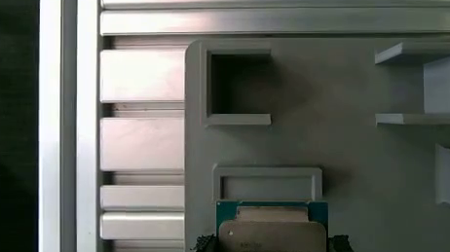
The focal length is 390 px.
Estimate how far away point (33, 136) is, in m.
1.07
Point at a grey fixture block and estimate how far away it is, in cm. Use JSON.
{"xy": [431, 85], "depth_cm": 21.0}
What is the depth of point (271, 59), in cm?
21.9
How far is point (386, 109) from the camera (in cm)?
21.7
